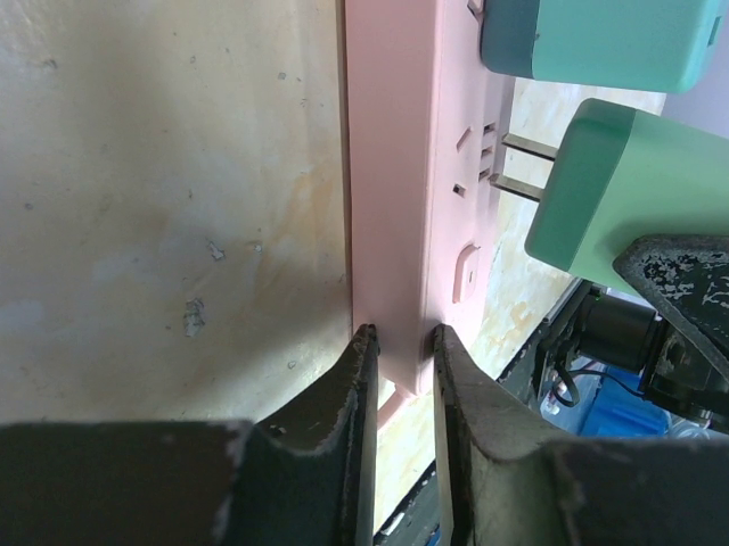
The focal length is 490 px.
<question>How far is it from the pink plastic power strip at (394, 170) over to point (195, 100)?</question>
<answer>4.7 cm</answer>
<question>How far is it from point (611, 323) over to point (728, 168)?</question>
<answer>35.0 cm</answer>
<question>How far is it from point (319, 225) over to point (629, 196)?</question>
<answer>7.8 cm</answer>
